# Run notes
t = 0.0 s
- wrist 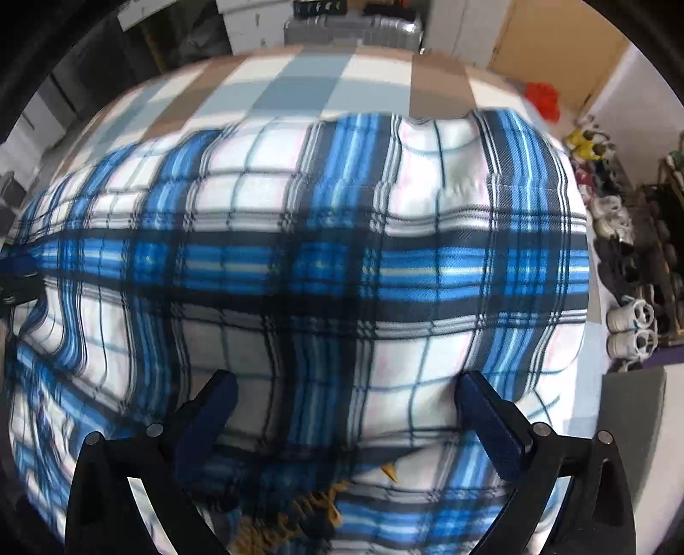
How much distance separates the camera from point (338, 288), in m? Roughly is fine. 0.10 m.
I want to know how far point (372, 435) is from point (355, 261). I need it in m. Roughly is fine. 0.07 m.
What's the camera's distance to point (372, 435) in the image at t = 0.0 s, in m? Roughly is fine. 0.10 m.
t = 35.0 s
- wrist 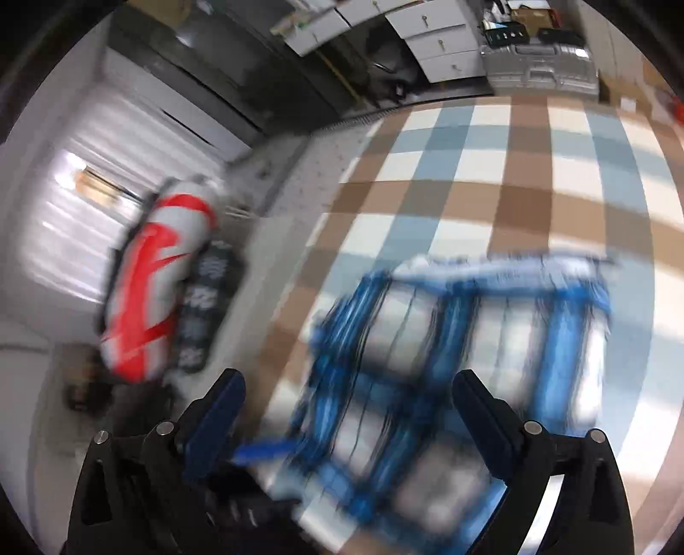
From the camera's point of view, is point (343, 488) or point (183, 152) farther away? Point (183, 152).
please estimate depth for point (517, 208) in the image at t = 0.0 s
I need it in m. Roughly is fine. 0.10 m.
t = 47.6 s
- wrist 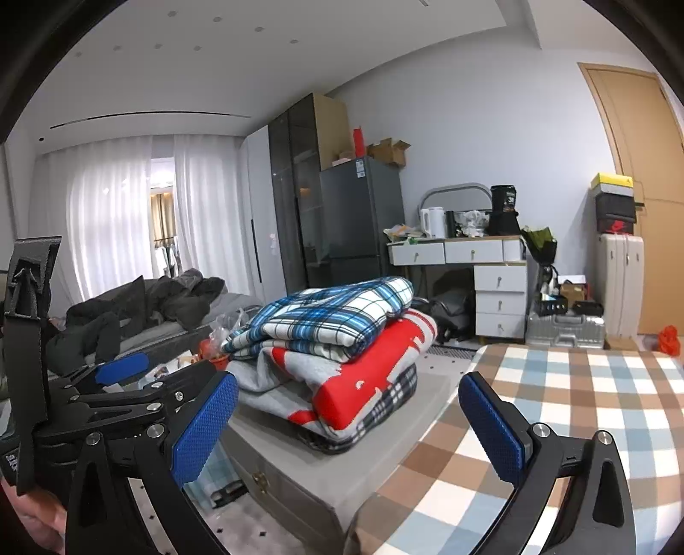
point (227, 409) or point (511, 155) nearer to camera Point (227, 409).
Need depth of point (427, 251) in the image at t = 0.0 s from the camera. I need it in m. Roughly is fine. 0.10 m.
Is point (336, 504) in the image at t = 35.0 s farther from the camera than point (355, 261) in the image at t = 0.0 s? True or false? True.
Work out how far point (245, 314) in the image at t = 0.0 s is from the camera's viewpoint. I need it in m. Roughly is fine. 0.10 m.
